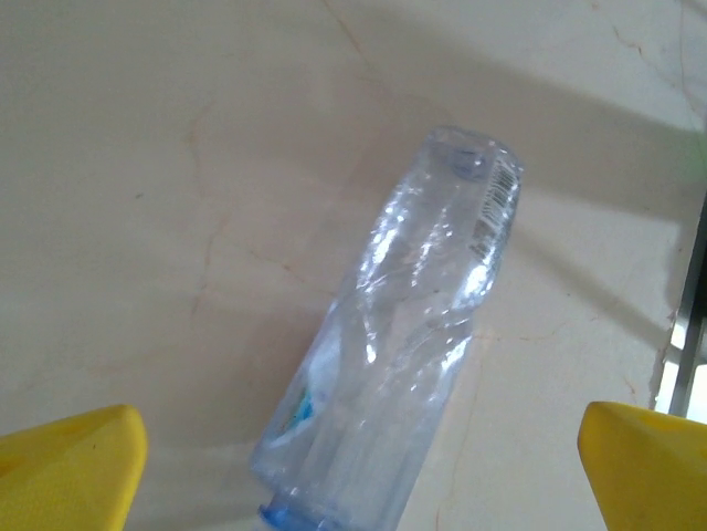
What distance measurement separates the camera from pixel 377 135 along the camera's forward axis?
22.2 cm

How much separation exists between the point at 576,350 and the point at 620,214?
0.087 metres

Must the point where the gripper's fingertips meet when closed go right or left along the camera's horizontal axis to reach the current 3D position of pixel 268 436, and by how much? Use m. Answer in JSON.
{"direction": "left", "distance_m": 0.032}

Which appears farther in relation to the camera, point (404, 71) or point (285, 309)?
point (404, 71)

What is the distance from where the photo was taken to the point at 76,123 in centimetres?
19.0

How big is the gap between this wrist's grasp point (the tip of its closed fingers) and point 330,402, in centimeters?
6.5

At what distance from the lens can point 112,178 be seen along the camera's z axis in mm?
187

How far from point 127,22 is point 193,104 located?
2.10 inches

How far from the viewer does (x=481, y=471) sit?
18.8 centimetres

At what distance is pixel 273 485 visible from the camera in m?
0.144

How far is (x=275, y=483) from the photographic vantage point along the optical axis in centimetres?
14.3

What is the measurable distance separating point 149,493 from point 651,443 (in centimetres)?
16.3

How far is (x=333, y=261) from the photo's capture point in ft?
0.651

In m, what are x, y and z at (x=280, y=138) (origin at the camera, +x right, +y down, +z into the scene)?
(-0.036, -0.061, 0.210)

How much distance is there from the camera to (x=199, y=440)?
168 millimetres

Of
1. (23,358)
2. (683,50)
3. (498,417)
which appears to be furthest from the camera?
(683,50)

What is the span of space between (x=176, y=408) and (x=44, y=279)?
0.242 feet

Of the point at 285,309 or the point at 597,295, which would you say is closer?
the point at 285,309

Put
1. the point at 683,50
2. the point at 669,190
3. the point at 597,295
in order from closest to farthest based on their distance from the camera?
the point at 597,295
the point at 669,190
the point at 683,50

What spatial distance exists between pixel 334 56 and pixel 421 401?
0.178 m

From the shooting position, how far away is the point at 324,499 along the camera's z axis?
147 millimetres

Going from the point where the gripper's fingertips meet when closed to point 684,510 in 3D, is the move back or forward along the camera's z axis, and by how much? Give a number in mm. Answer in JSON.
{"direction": "back", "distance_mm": 28}

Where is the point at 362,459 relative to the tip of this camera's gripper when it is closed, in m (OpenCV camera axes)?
(0.002, 0.035, 0.062)

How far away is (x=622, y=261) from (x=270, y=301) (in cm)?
18.9

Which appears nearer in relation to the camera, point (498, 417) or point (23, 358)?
point (23, 358)

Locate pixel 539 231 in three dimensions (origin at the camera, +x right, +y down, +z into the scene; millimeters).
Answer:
(97, -17, 227)

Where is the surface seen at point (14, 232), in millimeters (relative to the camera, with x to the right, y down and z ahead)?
(-137, -13, 173)
